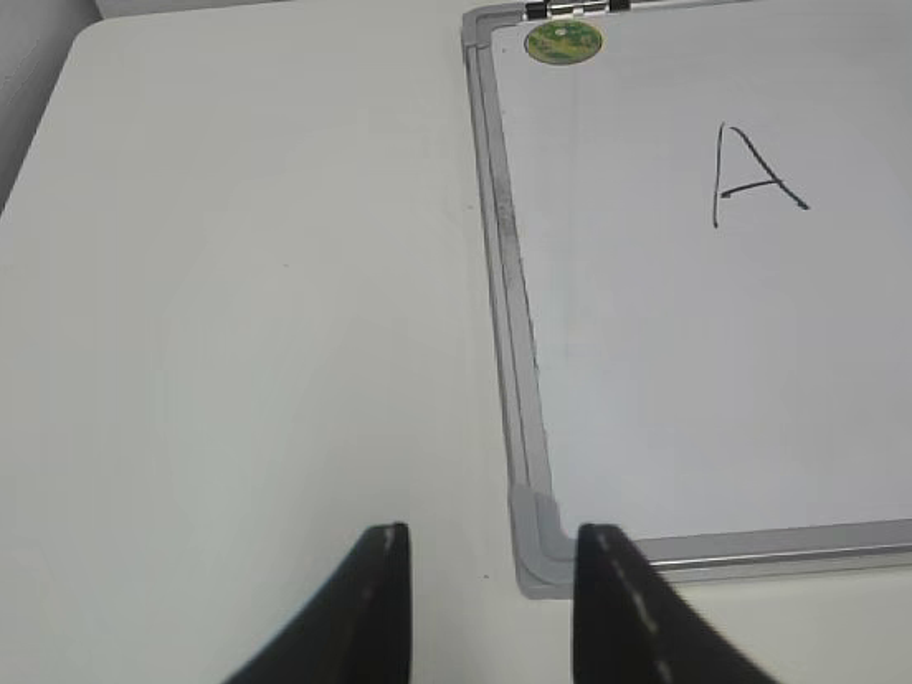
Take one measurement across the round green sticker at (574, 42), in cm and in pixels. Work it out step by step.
Real size ≈ 5.9 cm
Opposite edges: (526, 42), (602, 42)
Size in the image = 602 − 526 = 76 px
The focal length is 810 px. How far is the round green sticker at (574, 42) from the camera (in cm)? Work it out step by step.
Distance = focal length × real size ÷ size in the image = 810 × 5.9 ÷ 76 = 62.9 cm
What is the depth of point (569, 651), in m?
0.361
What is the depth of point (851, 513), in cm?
39.3
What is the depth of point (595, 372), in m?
0.449
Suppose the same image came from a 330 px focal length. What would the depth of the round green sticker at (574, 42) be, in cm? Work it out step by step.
Distance = focal length × real size ÷ size in the image = 330 × 5.9 ÷ 76 = 25.6 cm
